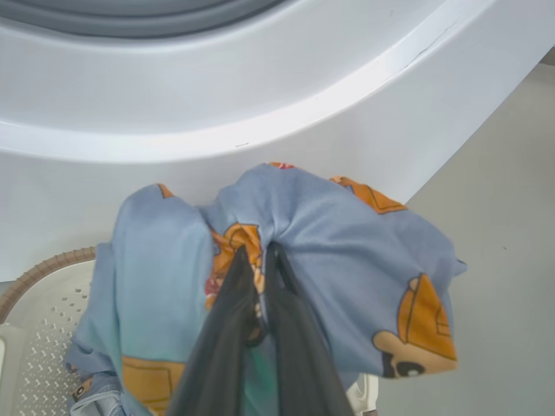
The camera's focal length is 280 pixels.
Judging by eye, pixel column 77, row 58 is 15 cm from the camera.
Pixel column 141, row 156 lies at roughly 20 cm from the camera.
Along the camera's viewing axis, pixel column 306, row 162 is 25 cm out.
The camera's distance to pixel column 393, row 227 comes out to 10 cm.
The camera is separated from pixel column 311, row 82 by 19 cm.
The scene depth at pixel column 44, row 175 is 19 cm.
